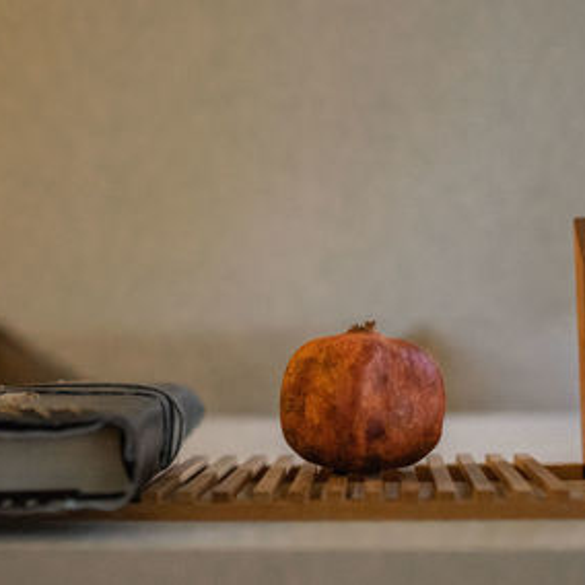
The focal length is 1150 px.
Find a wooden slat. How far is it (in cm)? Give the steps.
Location: (204, 480)
Endpoints: (178, 501), (235, 458)
Apparent size = √((235 − 178)² + (501 − 458)²) = 71 px
Actual size ≈ 3.9 cm
Depth = focal length × actual size / apparent size = 1150 × 3.9 / 71 = 63.2 cm
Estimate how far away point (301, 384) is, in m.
0.668
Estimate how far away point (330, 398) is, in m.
0.653
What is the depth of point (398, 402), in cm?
65.7
